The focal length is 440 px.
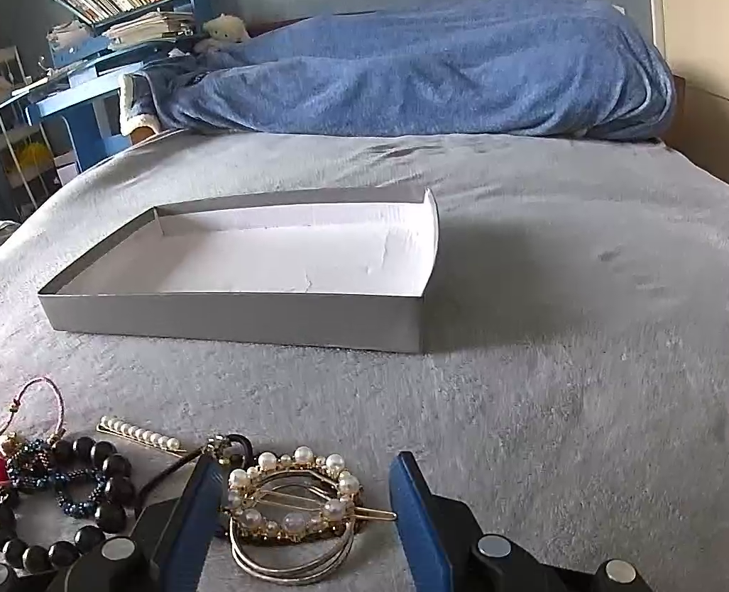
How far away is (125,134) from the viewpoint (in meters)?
0.994

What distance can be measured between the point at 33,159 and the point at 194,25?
3.725 ft

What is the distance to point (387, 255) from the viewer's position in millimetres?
350

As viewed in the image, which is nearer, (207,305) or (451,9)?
(207,305)

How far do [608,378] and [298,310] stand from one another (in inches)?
7.18

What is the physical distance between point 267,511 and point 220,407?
0.074 m

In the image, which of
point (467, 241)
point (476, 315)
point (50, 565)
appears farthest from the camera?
point (467, 241)

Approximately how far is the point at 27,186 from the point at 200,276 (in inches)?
83.88

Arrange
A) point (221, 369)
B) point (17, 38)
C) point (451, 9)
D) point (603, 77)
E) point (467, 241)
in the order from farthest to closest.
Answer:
point (17, 38) > point (451, 9) > point (603, 77) > point (467, 241) > point (221, 369)

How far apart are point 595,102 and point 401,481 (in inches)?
37.86

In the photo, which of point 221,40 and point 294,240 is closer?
point 294,240

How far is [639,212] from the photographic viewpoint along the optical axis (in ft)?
1.480

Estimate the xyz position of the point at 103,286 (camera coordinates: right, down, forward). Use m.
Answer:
(-0.234, -0.015, 0.347)

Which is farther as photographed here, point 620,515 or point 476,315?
point 476,315

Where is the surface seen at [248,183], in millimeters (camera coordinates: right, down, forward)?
(-160, -164, 592)

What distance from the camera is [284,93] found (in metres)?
0.987

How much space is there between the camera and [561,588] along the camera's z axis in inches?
2.46

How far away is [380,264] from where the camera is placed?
0.339 meters

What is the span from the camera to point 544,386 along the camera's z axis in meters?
0.216

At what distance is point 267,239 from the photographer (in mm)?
399

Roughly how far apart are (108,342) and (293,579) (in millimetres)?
227

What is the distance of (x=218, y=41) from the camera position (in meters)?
1.472

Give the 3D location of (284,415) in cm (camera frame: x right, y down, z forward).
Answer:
(-3.9, 5.9, 21.0)
